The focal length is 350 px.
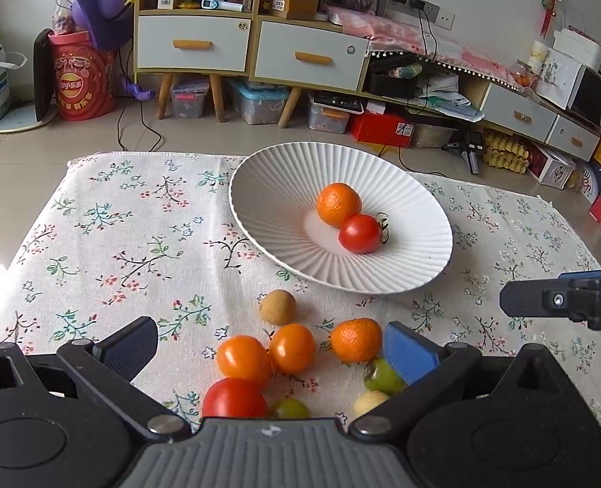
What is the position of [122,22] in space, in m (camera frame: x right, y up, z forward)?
(-0.569, 0.736, 0.882)

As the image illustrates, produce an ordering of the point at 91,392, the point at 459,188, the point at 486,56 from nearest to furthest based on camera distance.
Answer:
the point at 91,392, the point at 459,188, the point at 486,56

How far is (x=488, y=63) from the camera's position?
1125 mm

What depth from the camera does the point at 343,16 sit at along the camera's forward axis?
0.99 m

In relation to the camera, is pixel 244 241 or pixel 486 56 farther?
pixel 486 56

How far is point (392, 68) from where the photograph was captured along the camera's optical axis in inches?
41.91

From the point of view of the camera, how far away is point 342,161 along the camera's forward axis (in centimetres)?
37.7

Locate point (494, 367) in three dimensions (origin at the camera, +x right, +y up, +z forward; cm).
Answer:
(5.5, -3.5, 8.4)

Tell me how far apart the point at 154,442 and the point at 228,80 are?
123.7 cm

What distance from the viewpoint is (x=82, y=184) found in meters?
0.32

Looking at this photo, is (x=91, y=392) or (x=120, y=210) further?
(x=120, y=210)

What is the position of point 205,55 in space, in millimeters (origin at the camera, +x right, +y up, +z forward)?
(-286, 590, 958)

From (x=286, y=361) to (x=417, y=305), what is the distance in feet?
0.45

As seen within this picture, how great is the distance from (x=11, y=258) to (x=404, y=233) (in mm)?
796

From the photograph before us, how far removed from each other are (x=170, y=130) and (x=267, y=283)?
97.4 cm

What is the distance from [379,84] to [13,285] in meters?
1.18

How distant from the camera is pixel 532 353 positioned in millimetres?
82

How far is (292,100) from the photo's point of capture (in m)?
1.15

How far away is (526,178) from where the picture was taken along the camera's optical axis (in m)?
1.45

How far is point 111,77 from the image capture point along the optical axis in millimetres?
1041

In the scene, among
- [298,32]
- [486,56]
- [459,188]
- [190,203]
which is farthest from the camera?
[486,56]

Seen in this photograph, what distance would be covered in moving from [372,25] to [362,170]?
90.4 centimetres

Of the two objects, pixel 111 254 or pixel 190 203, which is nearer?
pixel 111 254
